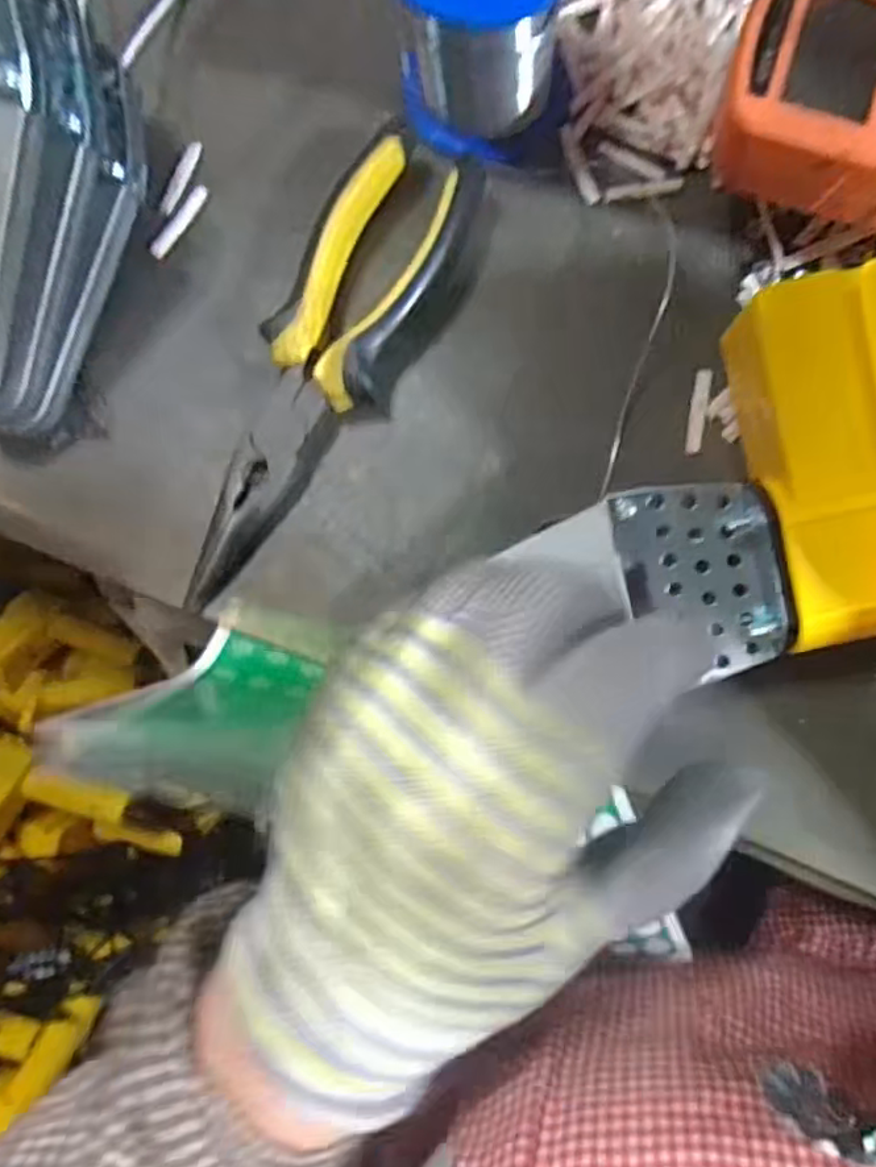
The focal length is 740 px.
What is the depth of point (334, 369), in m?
0.255
